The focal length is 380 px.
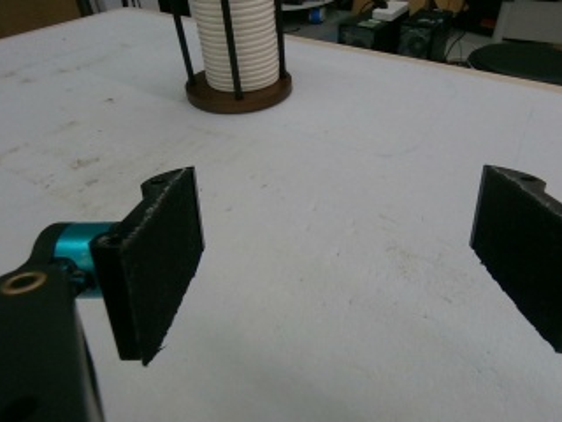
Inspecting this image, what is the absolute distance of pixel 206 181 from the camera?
0.917ft

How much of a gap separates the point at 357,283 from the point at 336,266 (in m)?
0.02

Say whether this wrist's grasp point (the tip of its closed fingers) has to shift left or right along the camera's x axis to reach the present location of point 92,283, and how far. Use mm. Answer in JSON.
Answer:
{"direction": "left", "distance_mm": 55}

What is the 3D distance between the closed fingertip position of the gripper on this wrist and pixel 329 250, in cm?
11.2

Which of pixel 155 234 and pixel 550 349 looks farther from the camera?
pixel 550 349

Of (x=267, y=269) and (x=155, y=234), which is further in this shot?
(x=267, y=269)

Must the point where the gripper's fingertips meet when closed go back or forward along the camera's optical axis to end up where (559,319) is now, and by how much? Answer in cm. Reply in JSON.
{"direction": "back", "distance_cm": 3.6}

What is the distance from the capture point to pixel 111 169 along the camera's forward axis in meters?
0.30

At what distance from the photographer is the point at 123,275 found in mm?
73

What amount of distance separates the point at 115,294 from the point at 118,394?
11.8 centimetres

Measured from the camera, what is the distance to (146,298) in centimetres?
8.0

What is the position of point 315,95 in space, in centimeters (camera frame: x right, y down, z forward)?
(3.5, -11.5, 37.8)

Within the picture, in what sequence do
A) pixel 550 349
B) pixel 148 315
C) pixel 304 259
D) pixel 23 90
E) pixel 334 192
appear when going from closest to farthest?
1. pixel 148 315
2. pixel 550 349
3. pixel 304 259
4. pixel 334 192
5. pixel 23 90

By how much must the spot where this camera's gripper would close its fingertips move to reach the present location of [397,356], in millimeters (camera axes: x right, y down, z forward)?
(37, 60, 59)

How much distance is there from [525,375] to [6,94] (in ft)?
1.68

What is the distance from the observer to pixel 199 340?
184 millimetres

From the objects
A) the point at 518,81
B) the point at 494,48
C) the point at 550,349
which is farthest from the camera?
the point at 494,48

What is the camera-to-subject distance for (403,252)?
21.6 centimetres

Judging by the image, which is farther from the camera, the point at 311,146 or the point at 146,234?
the point at 311,146

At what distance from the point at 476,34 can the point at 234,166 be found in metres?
2.89

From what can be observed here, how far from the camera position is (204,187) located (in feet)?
0.90

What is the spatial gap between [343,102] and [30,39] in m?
0.48

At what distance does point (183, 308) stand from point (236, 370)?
0.05 m

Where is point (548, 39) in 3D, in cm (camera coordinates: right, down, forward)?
(128.4, -82.3, 173.1)

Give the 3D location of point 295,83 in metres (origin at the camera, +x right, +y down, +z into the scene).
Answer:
(0.016, -0.135, 0.403)

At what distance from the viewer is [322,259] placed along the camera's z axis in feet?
0.71

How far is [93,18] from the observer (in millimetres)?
637
